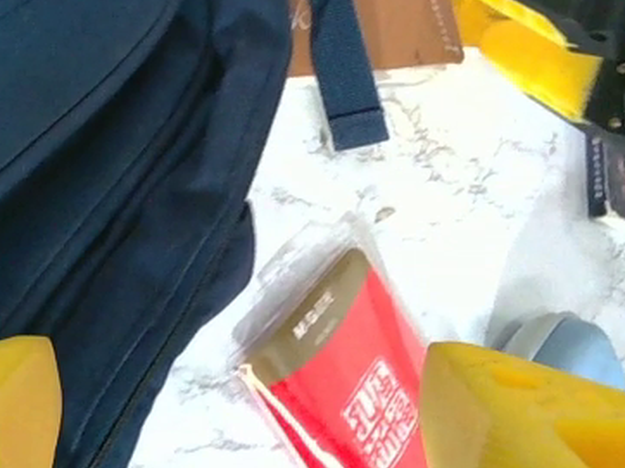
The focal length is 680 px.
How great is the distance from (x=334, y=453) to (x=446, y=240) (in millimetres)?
122

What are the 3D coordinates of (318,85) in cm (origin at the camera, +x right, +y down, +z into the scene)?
(0.3, -6.6, 29.6)

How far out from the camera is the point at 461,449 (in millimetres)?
86

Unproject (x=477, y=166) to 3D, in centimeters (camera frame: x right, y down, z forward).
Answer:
(8.6, -3.6, 36.7)

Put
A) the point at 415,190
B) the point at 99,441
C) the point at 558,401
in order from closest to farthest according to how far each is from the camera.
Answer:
the point at 558,401 → the point at 99,441 → the point at 415,190

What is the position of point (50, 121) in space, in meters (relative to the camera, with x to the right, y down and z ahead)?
(-0.063, -0.027, 0.155)

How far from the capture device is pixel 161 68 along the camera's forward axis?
0.615 feet

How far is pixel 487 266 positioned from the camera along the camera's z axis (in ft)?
1.186

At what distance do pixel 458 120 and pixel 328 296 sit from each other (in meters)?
0.136

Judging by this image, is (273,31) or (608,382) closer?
(273,31)

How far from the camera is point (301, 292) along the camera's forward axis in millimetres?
283

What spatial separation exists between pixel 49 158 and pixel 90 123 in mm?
19

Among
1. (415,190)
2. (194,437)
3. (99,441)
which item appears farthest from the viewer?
(415,190)

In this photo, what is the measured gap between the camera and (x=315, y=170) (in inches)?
11.68

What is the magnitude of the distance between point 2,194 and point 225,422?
13.7 centimetres

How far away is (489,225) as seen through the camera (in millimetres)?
367

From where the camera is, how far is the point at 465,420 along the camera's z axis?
0.084 meters

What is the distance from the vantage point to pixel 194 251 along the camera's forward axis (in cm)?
16.6

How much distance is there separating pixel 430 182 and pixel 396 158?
0.025 metres

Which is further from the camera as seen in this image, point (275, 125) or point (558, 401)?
point (275, 125)

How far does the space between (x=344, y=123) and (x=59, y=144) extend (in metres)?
0.152

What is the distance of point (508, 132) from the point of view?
1.278 ft
